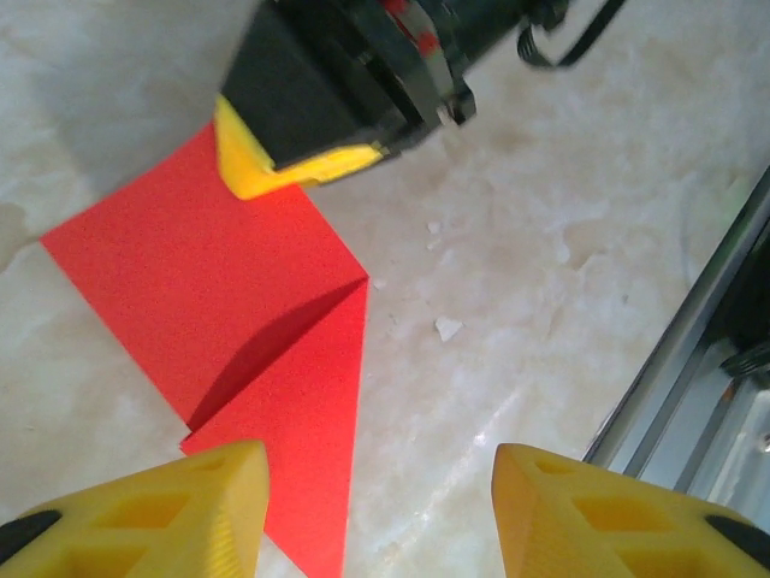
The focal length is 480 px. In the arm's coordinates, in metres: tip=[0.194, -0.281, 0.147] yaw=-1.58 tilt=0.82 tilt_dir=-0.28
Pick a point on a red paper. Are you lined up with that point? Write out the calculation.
Red paper: pixel (234, 298)
Where the gripper would land if it went straight down: (304, 458)
Error right in the picture: about -0.035 m
Error up in the picture: about 0.062 m
Picture right, in the arm's axes = (cos(yaw), sin(yaw)) = (cos(-1.58), sin(-1.58)) = (-0.009, -1.000)
Picture up, in the arm's axes = (-sin(yaw), cos(yaw)) = (1.000, -0.009)
Move = error right * picture right + error up * picture up = -0.035 * (-0.009, -1.000) + 0.062 * (1.000, -0.009) = (0.062, 0.034) m
Goal = tip + move = (0.194, -0.281) + (0.062, 0.034) = (0.256, -0.247) m
Length of the move = sqrt(0.062^2 + 0.034^2) = 0.071 m
Lined up (within 0.02 m)? 0.071 >= 0.02, so no
